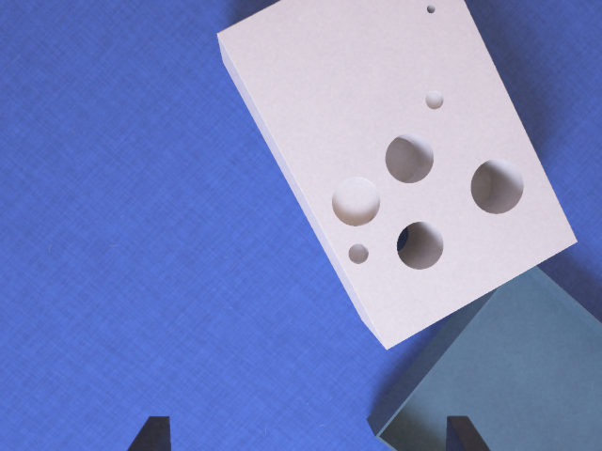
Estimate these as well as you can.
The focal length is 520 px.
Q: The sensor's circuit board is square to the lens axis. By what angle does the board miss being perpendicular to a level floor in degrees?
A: 83
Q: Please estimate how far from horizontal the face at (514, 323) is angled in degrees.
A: 0
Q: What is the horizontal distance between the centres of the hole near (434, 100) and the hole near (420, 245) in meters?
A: 0.08
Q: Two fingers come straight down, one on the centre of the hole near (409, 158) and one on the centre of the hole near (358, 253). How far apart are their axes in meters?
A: 0.06
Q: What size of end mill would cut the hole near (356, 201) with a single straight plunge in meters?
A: 0.03
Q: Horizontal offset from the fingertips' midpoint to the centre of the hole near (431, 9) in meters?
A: 0.18
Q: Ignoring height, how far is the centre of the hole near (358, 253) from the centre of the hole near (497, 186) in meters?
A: 0.09
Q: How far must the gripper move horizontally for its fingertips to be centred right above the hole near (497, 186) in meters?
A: 0.14
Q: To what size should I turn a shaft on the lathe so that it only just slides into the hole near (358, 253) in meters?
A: 0.01
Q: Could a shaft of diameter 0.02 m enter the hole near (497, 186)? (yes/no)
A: yes
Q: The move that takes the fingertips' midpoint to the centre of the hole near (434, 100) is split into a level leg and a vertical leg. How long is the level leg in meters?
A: 0.14
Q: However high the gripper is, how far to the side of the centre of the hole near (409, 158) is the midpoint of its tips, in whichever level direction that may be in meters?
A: 0.11
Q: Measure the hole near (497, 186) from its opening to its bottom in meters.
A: 0.04
